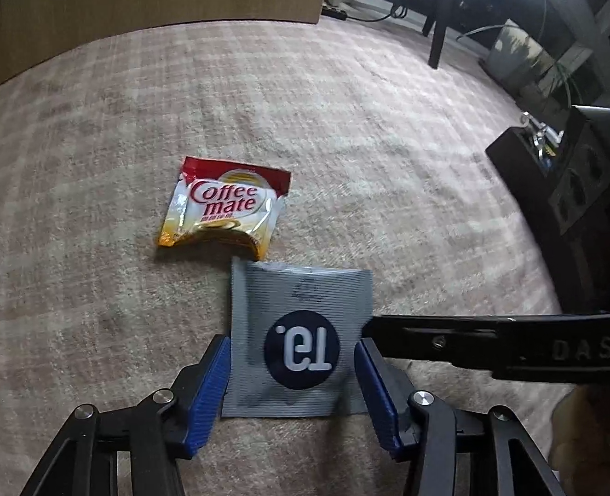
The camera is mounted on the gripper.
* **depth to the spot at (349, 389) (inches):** 4.7
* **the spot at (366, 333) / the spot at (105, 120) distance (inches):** 8.3
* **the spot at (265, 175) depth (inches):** 5.9
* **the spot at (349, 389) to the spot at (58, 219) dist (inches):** 7.1
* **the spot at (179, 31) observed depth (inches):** 8.1
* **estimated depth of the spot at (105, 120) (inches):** 5.7
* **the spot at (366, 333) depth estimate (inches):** 4.8
